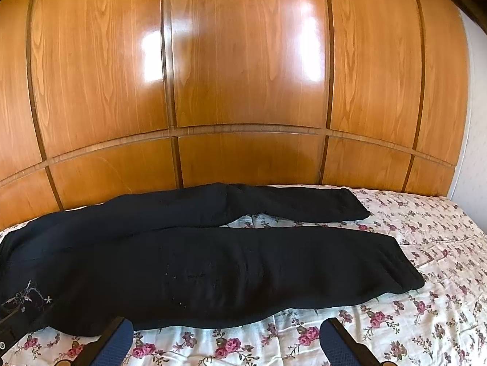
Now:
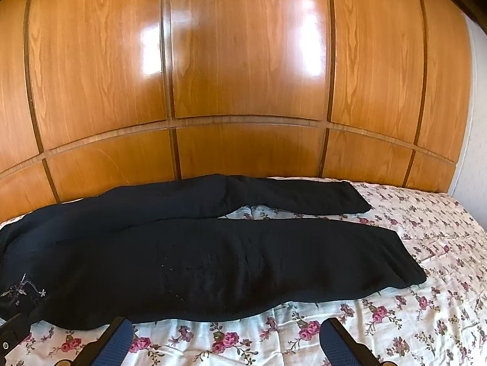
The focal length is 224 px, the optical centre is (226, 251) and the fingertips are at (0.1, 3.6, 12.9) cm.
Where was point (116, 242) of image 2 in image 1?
[120, 250]
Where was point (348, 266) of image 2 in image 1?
[346, 273]
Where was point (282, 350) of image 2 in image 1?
[282, 355]
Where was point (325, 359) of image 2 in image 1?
[323, 363]
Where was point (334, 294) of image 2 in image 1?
[332, 301]
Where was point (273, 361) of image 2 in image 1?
out of view
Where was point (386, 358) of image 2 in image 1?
[384, 360]
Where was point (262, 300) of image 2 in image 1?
[262, 307]
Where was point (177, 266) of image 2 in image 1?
[179, 274]
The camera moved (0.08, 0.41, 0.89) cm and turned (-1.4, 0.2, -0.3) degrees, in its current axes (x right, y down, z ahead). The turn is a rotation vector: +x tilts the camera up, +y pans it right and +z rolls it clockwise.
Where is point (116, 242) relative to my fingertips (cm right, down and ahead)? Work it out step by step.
Match in image 1: (120, 250)
Lens distortion: too large to triangulate
Depth by eye ≈ 31.3 cm
Right of the camera ≈ -16.7 cm
Down from the camera ≈ -1.4 cm
From the fingertips = (right, down, depth) − fingertips = (-16.7, -1.4, 31.3) − (0.1, 3.6, 12.9) = (-16.8, -5.0, 18.4) cm
If I closed now, would that point be between the fingertips? no
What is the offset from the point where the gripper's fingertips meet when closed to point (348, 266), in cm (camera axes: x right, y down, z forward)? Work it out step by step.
Match in image 1: (346, 273)
Lens distortion: too large to triangulate
Depth by eye ≈ 27.5 cm
Right of the camera ≈ 16.8 cm
Down from the camera ≈ 2.1 cm
From the fingertips = (right, down, depth) − fingertips = (16.8, 2.1, 27.5) − (0.1, 3.6, 12.9) = (16.7, -1.5, 14.6) cm
If I closed now, would that point be between the fingertips? no
